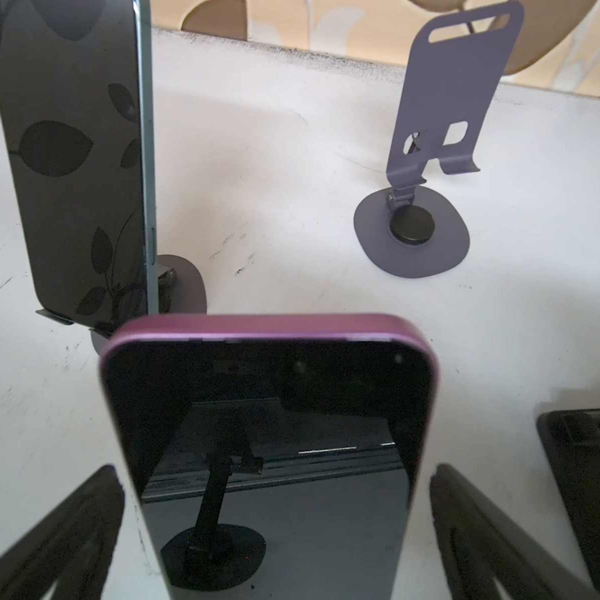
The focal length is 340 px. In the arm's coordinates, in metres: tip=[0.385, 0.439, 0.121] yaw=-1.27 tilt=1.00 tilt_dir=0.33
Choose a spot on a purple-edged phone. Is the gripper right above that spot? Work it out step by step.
Purple-edged phone: at (270, 413)
Spot straight below the gripper: (273, 482)
Offset right in the image ≈ 0.001 m
Offset up in the image ≈ 0.011 m
Image right, in the arm's axes = (cos(yaw), sin(yaw)) = (cos(-1.27), sin(-1.27)) = (0.296, -0.955)
Image up, in the arm's axes = (-sin(yaw), cos(yaw)) = (0.955, 0.296)
Move = offset right × image right + offset up × image up = 0.001 × (0.296, -0.955) + 0.011 × (0.955, 0.296) = (0.011, 0.002) m
New position = tip + move = (0.385, 0.439) + (0.011, 0.002) = (0.396, 0.441) m
Distance to move = √(0.011² + 0.002²) = 0.011 m
Lined up (within 0.02 m)? 0.011 < 0.02, so yes
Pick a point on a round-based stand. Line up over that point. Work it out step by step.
Round-based stand: at (433, 251)
Spot straight below the gripper: (273, 482)
Offset right in the image ≈ 0.114 m
Offset up in the image ≈ 0.147 m
Image right, in the arm's axes = (cos(yaw), sin(yaw)) = (cos(-1.27), sin(-1.27)) = (0.296, -0.955)
Image up, in the arm's axes = (-sin(yaw), cos(yaw)) = (0.955, 0.296)
Move = offset right × image right + offset up × image up = 0.114 × (0.296, -0.955) + 0.147 × (0.955, 0.296) = (0.174, -0.065) m
New position = tip + move = (0.385, 0.439) + (0.174, -0.065) = (0.559, 0.374) m
Distance to move = √(0.174² + (-0.065)²) = 0.186 m
Lined up already (within 0.02 m)? 0.186 ≥ 0.02, so no
